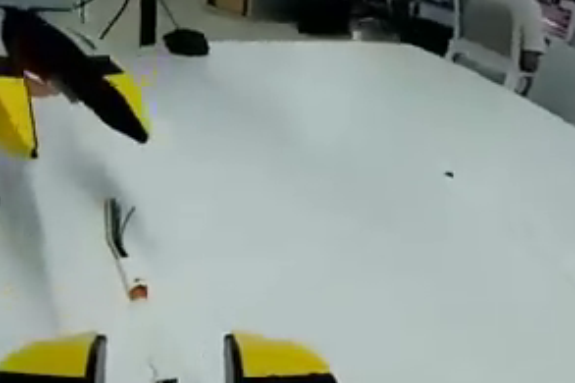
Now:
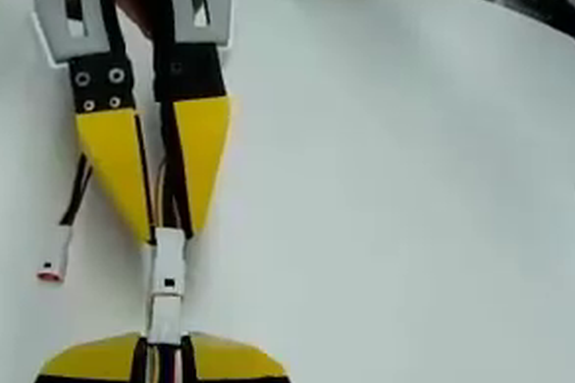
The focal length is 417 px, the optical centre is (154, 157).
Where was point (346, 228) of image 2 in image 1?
[185, 233]
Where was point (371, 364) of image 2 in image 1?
[226, 314]
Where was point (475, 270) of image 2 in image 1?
[308, 236]
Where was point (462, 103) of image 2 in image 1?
[284, 127]
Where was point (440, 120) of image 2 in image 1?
[263, 144]
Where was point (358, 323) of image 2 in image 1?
[206, 290]
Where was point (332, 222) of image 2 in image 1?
[173, 232]
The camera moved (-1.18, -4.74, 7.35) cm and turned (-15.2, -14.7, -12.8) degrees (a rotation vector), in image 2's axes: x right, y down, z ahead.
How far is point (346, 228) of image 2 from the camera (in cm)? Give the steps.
Match in image 1: (185, 233)
Lens distortion: too large to triangulate
Estimated depth ≈ 19.9 cm
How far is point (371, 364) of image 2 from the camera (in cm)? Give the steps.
Match in image 1: (226, 314)
Lens distortion: too large to triangulate
Estimated depth ≈ 14.7 cm
